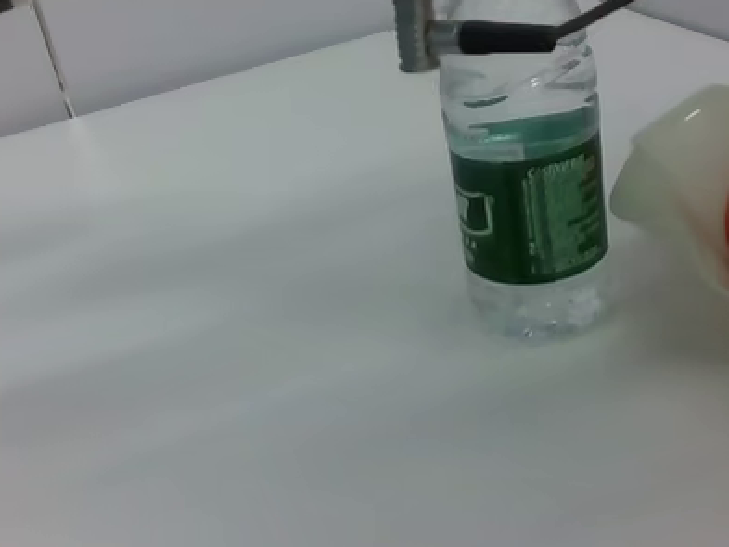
Measured from the camera, the farther of pixel (596, 546) and pixel (407, 139) is pixel (407, 139).
Measured from the camera, the farther of pixel (711, 490) and pixel (10, 47) is pixel (10, 47).
Measured from the camera, the farther of pixel (360, 342) and pixel (134, 106) is pixel (134, 106).
The camera sees pixel (427, 76) at a depth of 77.0 cm.
The distance separating pixel (407, 139) and pixel (10, 47) is roughly 30.5 cm.
A straight line from pixel (711, 490) to pixel (360, 342) would be 16.7 cm long.
